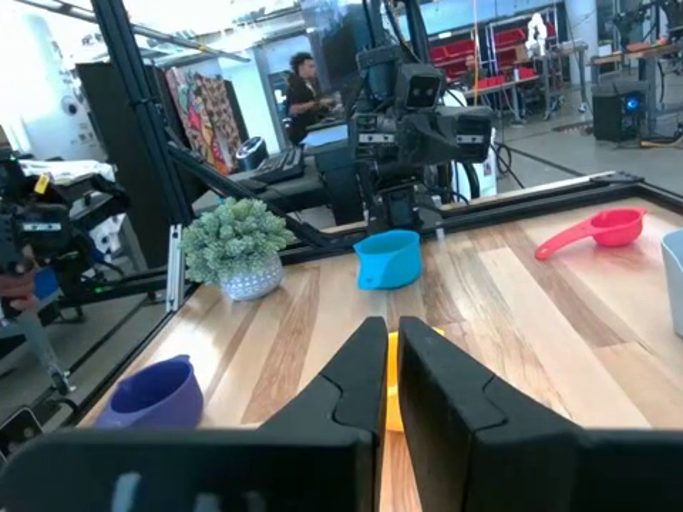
Input: Does the camera see point (342,165) at a greater distance than point (655,32)?
Output: no
Input: Is point (605,182) or is point (635,22) the farther one from the camera? Reply in plain English.
Output: For point (605,182) versus point (635,22), the deeper object is point (635,22).
Input: Check whether point (387,282) lies at a greater depth than point (559,22).
Output: no
Input: How far into the scene is point (434,76), counting from the camera, in cm? Round it. Reply in plain English.
Output: Point (434,76) has a depth from the camera of 56 cm.
Input: Distance of point (635,22) relative to point (559,22), in cm? Round it. Reply in plain English.
Output: In the real scene, point (559,22) and point (635,22) are separated by 64 cm, point to point.
